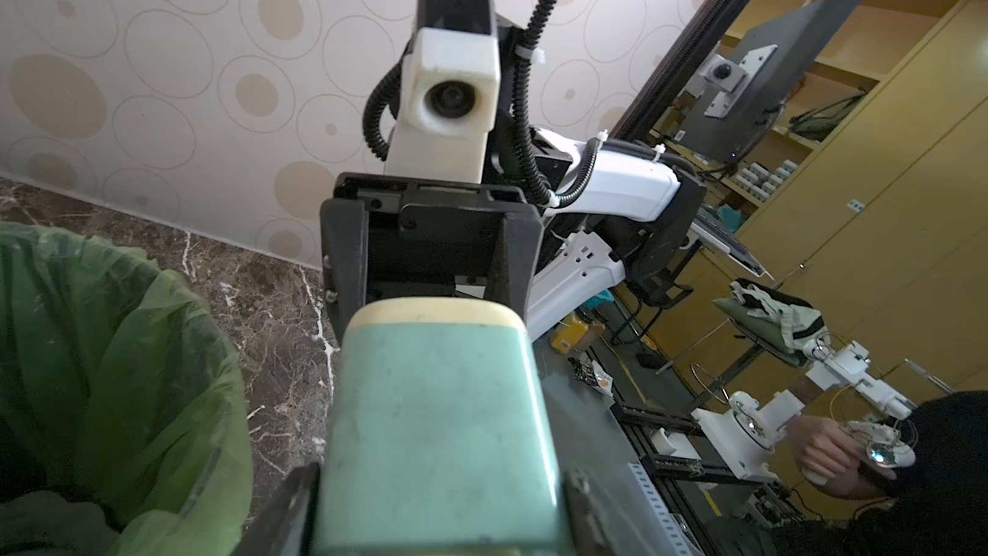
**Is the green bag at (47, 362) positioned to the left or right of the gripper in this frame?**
left

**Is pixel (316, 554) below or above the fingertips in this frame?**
below

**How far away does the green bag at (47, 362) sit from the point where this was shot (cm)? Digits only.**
23.6

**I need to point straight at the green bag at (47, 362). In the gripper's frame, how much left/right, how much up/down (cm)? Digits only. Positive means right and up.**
-22.7, -7.1

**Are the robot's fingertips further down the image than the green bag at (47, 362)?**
yes

